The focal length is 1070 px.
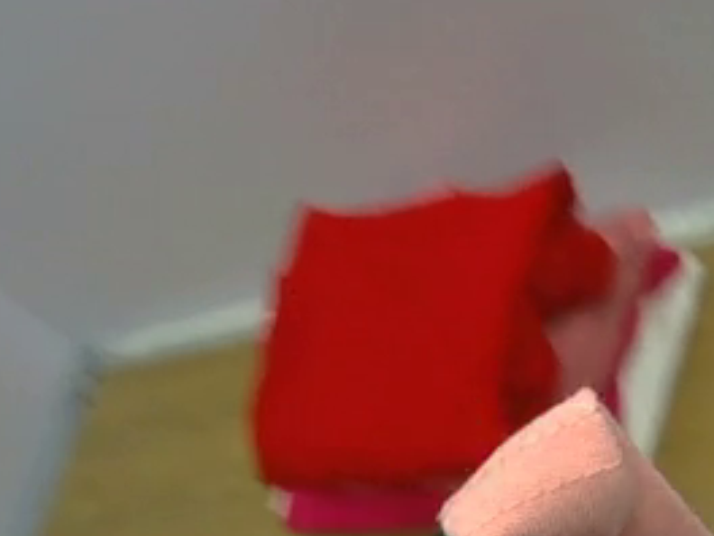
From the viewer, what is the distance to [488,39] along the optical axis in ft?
2.206

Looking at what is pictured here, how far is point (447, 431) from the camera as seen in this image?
0.584m

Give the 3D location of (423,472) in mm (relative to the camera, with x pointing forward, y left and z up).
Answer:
(600, -38, -116)

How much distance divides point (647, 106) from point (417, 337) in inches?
8.39

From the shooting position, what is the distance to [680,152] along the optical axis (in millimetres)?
702

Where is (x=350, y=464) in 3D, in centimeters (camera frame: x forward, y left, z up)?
(64.1, 0.4, -11.8)

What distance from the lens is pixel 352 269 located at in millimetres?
718

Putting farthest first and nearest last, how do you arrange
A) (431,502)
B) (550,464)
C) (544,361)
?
(431,502)
(544,361)
(550,464)

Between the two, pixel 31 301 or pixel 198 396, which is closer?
pixel 198 396

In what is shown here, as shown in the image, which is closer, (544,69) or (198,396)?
(544,69)

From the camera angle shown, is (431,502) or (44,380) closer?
(431,502)

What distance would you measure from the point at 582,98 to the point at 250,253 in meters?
0.332

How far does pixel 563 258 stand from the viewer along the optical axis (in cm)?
62.0

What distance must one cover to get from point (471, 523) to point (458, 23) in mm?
569

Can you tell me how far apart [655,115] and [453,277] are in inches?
6.87

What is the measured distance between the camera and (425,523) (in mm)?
671

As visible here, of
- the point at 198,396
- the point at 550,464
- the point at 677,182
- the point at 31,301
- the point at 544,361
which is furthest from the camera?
the point at 31,301

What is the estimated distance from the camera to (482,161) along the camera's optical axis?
75.5cm

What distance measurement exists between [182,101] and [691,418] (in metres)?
0.412

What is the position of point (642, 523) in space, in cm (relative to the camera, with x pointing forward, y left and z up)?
(14.7, -4.1, -3.7)

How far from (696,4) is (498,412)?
0.867ft

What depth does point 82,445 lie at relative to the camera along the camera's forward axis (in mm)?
990

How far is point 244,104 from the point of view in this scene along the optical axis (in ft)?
2.531
